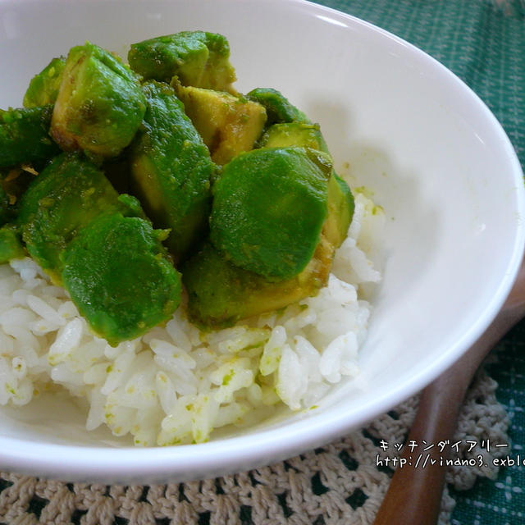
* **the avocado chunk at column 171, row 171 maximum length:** 33 mm
